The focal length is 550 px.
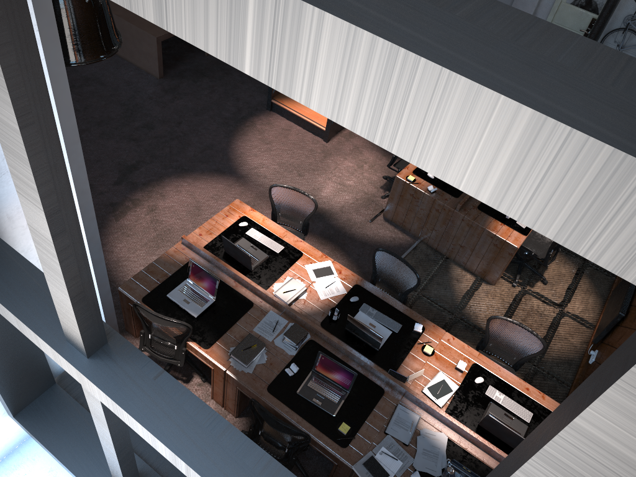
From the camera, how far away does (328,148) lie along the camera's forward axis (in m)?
8.43

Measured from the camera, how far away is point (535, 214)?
0.92 feet

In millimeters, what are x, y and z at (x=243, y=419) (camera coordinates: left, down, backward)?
(719, 1754, -5337)

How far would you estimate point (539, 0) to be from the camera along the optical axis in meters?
10.6

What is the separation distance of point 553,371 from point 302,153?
449 centimetres

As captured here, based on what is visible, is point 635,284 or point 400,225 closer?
point 635,284

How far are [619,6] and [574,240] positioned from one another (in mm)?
11676

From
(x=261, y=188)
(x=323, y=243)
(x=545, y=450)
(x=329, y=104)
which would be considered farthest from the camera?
(x=261, y=188)

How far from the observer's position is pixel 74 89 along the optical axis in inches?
334

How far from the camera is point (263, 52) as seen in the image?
0.33m

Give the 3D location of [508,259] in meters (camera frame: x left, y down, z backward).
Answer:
(-2.31, 0.26, -6.67)

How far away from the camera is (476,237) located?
6.79 m

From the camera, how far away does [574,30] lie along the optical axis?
10620mm

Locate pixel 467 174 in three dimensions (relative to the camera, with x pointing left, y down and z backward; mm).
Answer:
(-79, -34, -292)

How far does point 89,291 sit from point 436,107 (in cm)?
81

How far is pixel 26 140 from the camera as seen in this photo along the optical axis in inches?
26.4

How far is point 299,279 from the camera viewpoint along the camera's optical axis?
18.6 ft

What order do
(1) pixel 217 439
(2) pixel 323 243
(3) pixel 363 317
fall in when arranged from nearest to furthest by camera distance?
(1) pixel 217 439
(3) pixel 363 317
(2) pixel 323 243

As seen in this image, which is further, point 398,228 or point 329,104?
point 398,228

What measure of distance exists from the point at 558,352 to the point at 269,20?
22.8 feet

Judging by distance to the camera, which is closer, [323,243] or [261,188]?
[323,243]

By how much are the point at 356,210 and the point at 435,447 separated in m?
3.67

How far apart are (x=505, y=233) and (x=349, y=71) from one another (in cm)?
671
